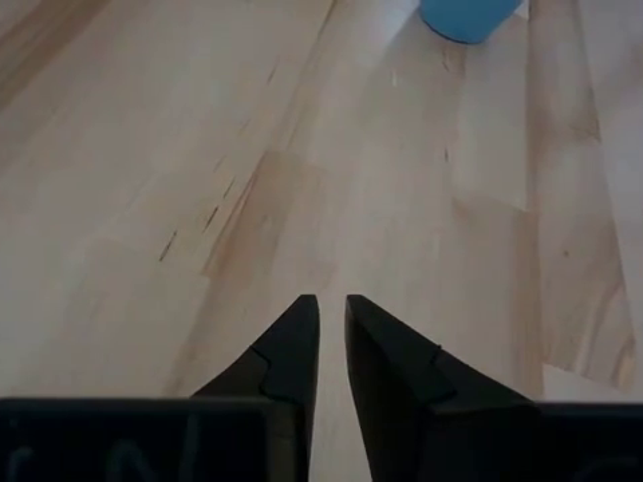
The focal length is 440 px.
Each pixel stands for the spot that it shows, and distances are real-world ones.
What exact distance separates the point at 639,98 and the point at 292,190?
27.4 cm

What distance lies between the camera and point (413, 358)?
72mm

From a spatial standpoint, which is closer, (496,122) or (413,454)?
(413,454)

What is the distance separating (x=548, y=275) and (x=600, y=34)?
0.831 feet

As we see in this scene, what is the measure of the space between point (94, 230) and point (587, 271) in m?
0.225

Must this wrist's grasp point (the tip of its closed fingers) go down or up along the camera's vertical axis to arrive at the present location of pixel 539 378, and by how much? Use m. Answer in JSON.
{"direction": "down", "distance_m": 0.036}

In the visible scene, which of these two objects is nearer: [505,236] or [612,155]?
[505,236]

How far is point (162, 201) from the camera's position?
17.7 cm

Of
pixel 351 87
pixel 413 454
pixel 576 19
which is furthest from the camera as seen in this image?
pixel 576 19

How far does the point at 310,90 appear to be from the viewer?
234mm

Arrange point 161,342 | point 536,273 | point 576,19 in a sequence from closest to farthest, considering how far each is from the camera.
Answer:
point 161,342 < point 536,273 < point 576,19

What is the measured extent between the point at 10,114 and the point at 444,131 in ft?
0.695

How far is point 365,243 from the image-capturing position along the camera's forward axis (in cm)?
19.2

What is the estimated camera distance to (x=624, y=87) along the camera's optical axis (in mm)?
316

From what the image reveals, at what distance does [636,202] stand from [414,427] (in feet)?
0.842

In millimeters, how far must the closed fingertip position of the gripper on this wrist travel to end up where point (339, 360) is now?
58

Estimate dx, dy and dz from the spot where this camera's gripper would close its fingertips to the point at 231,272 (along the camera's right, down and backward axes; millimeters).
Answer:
(-40, -8, -59)

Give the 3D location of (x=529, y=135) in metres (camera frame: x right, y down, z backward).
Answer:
(0.122, -0.062, -0.261)

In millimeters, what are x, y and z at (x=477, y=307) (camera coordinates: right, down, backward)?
(67, 29, -190)

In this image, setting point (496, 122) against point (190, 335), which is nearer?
point (190, 335)

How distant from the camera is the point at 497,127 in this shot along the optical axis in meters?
0.257

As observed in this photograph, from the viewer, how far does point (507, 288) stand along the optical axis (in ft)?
0.653

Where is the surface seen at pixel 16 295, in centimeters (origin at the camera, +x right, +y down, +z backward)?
(-10.6, 1.9, -14.3)

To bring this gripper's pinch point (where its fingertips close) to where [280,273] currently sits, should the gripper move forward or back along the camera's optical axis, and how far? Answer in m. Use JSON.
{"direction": "forward", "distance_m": 0.064}

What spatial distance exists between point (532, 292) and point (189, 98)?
18.6 centimetres

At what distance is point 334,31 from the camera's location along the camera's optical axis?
26.6 cm

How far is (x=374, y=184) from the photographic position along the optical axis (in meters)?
0.211
